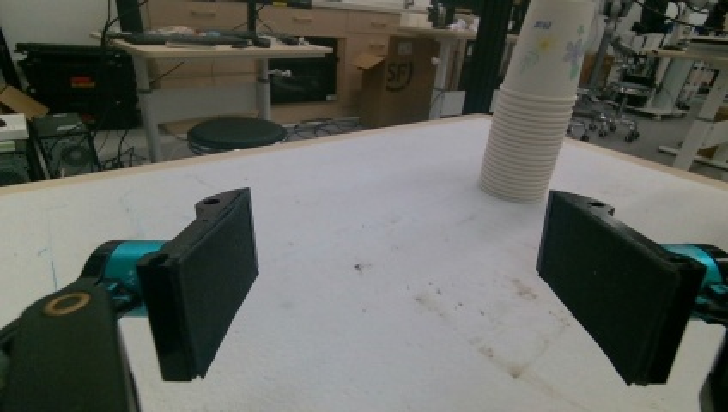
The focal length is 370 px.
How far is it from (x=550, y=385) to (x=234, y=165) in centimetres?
35.6

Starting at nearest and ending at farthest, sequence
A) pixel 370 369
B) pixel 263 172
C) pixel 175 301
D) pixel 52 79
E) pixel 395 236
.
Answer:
pixel 175 301 → pixel 370 369 → pixel 395 236 → pixel 263 172 → pixel 52 79

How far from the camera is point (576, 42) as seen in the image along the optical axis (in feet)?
1.055

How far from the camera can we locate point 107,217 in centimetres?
30.4

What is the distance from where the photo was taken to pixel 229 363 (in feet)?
0.622

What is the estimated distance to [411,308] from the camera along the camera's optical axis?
0.235 metres

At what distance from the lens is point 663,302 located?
6.5 cm

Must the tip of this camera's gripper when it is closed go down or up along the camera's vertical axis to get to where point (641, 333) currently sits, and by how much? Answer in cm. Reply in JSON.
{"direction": "down", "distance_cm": 1.7}

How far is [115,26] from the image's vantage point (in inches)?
58.74

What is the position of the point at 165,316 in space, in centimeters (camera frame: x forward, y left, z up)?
(6.8, 3.7, -2.0)

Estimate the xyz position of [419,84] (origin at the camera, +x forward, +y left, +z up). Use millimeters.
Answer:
(2630, -392, 854)

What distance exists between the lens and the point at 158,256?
0.069 metres

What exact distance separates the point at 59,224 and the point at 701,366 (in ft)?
1.456

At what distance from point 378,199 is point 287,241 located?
0.111 metres

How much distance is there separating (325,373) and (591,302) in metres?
0.142

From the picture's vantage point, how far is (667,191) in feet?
1.477

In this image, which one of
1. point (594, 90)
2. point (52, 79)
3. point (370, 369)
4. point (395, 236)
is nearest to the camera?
point (370, 369)

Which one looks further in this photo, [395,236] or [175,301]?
[395,236]

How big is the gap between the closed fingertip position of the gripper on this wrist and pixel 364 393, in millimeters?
108

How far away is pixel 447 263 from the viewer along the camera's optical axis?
0.921 ft

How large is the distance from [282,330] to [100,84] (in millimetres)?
2651

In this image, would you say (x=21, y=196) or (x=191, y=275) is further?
(x=21, y=196)

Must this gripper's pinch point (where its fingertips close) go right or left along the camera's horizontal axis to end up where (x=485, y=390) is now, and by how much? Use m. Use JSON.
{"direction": "right", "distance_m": 0.051}

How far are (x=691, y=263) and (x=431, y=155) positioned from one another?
0.439 metres

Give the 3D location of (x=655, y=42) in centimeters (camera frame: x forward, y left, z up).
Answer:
(336.2, -264.3, 149.1)

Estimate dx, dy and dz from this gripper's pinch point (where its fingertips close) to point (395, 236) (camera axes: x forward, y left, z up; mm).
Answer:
(196, -16, -18)

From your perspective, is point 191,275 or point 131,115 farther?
point 131,115
